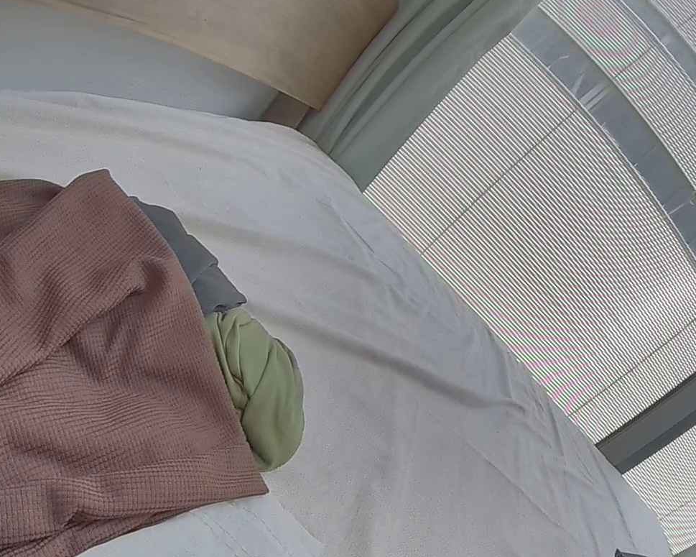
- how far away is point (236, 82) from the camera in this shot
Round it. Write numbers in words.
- Eighty-two centimetres
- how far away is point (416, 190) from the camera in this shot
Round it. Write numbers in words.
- One hundred seventeen centimetres
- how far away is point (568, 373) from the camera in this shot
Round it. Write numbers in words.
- One hundred twelve centimetres
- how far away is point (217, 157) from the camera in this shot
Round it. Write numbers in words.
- Sixty centimetres
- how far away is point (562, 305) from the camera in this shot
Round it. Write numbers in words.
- One hundred ten centimetres
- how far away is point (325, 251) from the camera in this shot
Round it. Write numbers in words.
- Sixty centimetres
